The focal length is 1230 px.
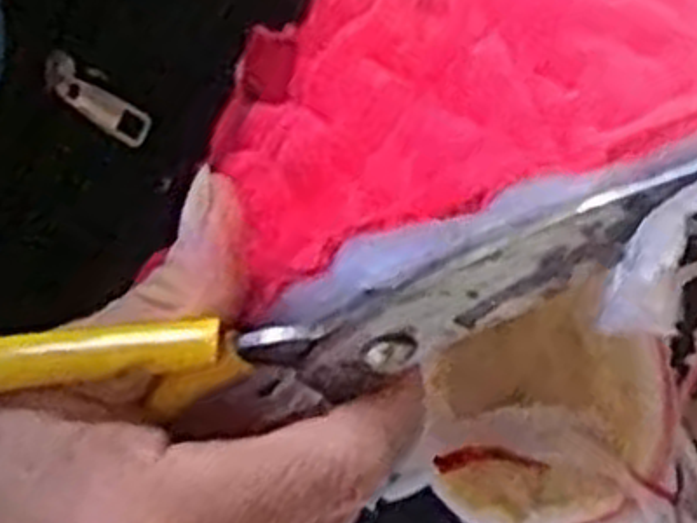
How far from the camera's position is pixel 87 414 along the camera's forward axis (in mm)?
260

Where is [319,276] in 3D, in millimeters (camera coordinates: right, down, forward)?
(-5, 3, 255)

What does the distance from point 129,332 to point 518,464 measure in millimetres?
172

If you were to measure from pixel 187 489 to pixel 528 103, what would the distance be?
0.328ft

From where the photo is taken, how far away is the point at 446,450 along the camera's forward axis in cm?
39.6

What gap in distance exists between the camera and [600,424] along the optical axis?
0.39 meters

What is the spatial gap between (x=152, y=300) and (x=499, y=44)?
0.290 ft

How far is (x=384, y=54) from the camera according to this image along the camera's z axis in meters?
0.30

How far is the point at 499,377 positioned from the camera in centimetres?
39.5

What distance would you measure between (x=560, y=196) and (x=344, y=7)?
0.373ft

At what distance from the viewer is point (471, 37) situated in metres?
0.27

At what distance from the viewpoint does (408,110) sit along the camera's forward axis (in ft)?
0.91

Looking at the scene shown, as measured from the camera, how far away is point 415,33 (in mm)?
294

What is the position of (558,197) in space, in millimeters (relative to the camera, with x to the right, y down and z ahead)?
(39, -12, 227)

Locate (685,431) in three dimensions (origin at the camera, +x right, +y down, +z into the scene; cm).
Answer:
(11.1, 5.7, 40.2)

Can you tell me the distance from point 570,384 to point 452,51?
149 mm

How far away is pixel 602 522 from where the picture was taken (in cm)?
38.1
